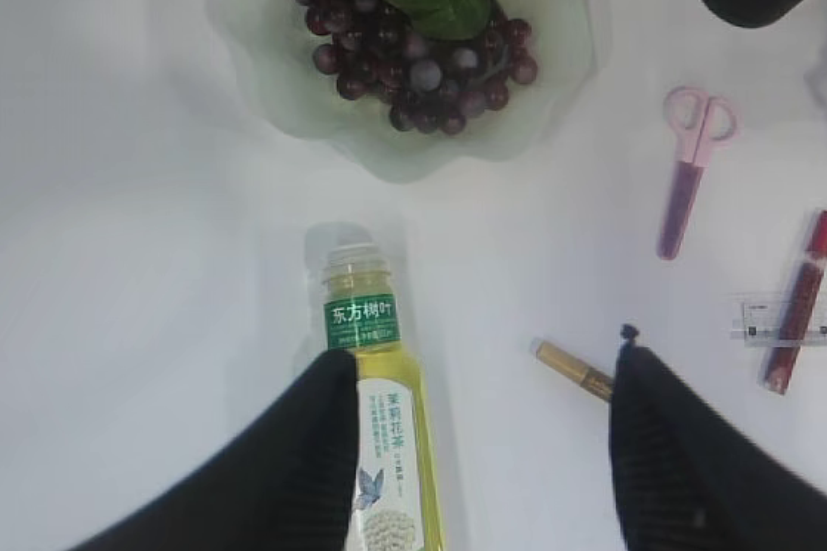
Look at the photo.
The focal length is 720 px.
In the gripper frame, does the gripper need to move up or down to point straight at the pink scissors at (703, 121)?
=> down
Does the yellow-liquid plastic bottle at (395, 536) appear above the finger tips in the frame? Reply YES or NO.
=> NO.
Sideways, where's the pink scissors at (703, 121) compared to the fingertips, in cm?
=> 15.6 right
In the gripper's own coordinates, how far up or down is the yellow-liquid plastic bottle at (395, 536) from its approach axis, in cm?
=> 21.7 down
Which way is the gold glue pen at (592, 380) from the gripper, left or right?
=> right
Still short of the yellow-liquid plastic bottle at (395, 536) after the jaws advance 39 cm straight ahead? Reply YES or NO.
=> NO.
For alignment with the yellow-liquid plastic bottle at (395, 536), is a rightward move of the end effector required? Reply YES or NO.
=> NO.
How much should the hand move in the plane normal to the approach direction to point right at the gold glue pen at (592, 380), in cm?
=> 7.0 right, 18.9 down
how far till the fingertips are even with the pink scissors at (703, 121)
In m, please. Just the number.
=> 0.399
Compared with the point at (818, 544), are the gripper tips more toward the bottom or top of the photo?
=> Top.
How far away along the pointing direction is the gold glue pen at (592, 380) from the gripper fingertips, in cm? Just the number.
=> 28.5
